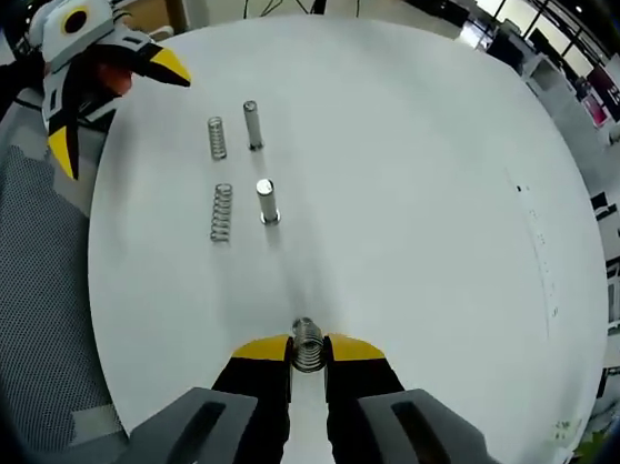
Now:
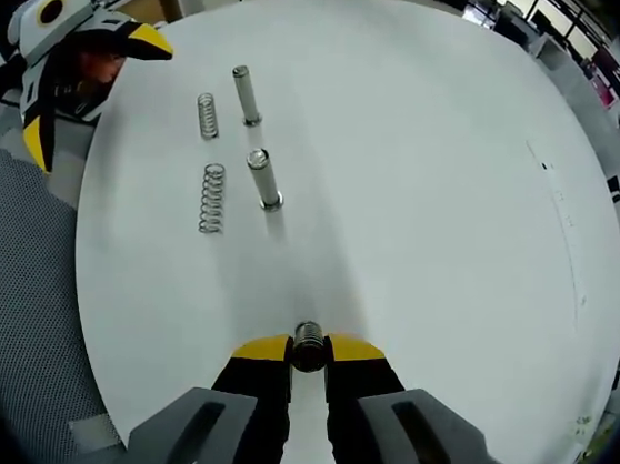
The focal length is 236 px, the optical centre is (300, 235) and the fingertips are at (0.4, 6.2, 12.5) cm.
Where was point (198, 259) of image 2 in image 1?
[204, 265]
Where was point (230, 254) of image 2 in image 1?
[234, 262]
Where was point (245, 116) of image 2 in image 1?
[250, 141]
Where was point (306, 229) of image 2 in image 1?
[302, 242]
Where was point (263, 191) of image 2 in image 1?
[265, 209]
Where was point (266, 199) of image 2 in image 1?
[267, 215]
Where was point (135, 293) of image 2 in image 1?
[147, 292]
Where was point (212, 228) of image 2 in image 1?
[221, 238]
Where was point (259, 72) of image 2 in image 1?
[262, 98]
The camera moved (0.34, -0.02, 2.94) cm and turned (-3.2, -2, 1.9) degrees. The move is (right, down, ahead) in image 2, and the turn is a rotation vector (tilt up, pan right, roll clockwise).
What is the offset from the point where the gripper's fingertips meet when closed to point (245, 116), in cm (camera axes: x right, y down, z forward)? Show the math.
Match in image 1: (250, 141)
Lens distortion: too large to triangulate
Depth: about 17.9 cm
Right of the camera: about -4.7 cm
Down from the camera: about -10.2 cm
From the fingertips = (right, down, depth) - fingertips = (-4.7, -10.2, 17.9) - (0.4, 6.2, 12.5) = (-5.1, -16.4, 5.4) cm
If I closed now, would that point be between the fingertips? no
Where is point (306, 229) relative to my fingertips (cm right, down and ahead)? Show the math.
Match in image 1: (302, 242)
Lens distortion: small
Without the rotation = (302, 242) rotated by (3.2, 2, -1.9) degrees = (310, 229)
Shift in x = 310 - 306 = 4 px, too small to triangulate
Depth: about 16.1 cm
Right of the camera = (x - centre x) * depth / focal length = (306 - 300) * 16.1 / 236 = 0.4 cm
Down from the camera = (y - centre y) * depth / focal length = (229 - 235) * 16.1 / 236 = -0.4 cm
From the fingertips = (right, down, depth) - fingertips = (0.4, -0.4, 16.1) - (0.4, 6.2, 12.5) = (0.0, -6.6, 3.6) cm
If I closed now, would that point be between the fingertips? no
